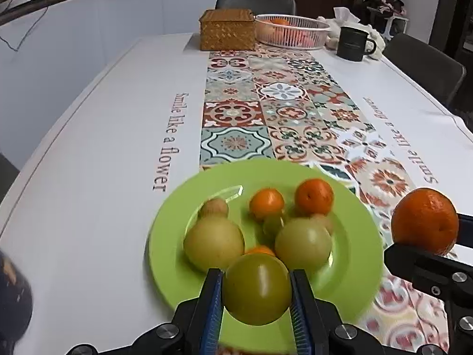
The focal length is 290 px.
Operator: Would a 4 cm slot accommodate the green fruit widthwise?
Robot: Yes
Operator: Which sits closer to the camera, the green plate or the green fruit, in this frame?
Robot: green fruit
